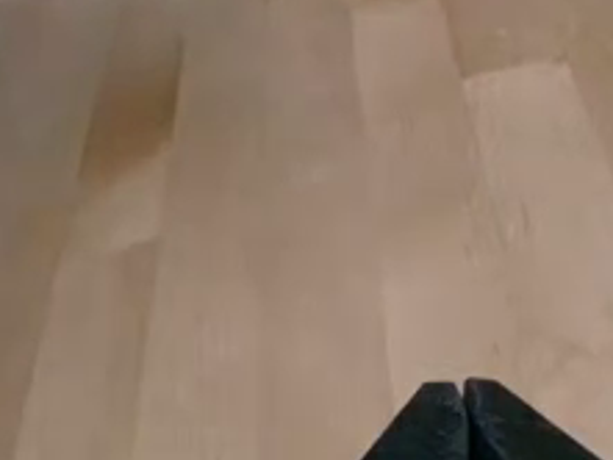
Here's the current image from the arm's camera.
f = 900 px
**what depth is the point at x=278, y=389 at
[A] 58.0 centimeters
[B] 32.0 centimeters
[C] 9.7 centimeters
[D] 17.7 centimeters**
[B] 32.0 centimeters

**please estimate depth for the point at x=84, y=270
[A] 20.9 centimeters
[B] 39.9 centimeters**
[B] 39.9 centimeters

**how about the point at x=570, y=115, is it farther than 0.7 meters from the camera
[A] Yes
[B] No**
[B] No

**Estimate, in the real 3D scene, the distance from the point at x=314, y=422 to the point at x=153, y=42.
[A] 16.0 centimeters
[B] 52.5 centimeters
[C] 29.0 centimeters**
[C] 29.0 centimeters

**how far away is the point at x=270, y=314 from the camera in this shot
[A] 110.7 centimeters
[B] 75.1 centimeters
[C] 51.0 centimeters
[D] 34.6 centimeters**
[D] 34.6 centimeters

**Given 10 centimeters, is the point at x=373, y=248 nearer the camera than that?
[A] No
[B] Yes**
[A] No

